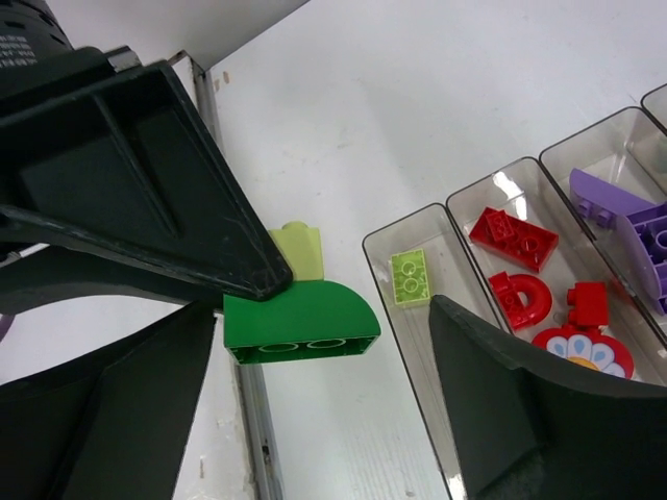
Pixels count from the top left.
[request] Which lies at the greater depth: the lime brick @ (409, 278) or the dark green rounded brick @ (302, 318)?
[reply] The lime brick.
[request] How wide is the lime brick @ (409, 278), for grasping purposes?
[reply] Approximately 3.3 cm.
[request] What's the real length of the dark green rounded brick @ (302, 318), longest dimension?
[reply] Approximately 4.6 cm.
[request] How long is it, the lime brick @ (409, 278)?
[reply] Approximately 4.7 cm.
